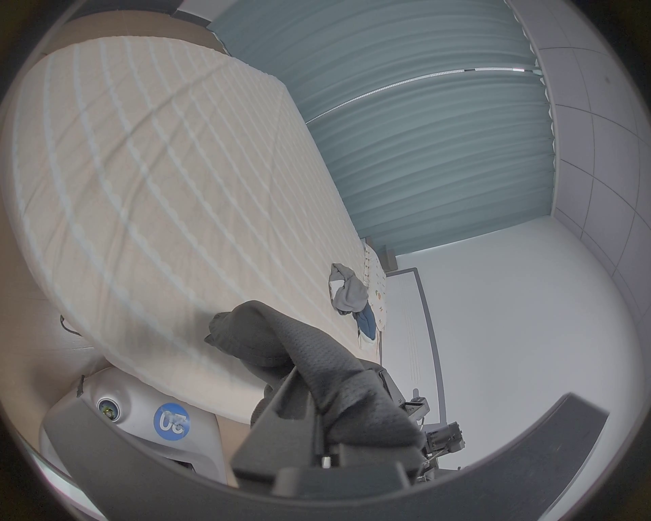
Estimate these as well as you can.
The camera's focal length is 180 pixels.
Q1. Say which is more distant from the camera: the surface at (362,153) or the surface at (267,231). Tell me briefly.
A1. The surface at (362,153) is further.

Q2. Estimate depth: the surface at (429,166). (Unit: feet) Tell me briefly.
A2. The surface at (429,166) sits about 4.4 ft away.

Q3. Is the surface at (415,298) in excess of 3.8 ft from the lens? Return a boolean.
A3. true

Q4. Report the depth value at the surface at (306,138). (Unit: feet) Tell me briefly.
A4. I'd say 3.2 ft.

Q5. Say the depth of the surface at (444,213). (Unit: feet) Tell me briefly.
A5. 5.2 ft.

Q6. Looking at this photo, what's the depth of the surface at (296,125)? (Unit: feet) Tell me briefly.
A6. 2.9 ft from the camera.

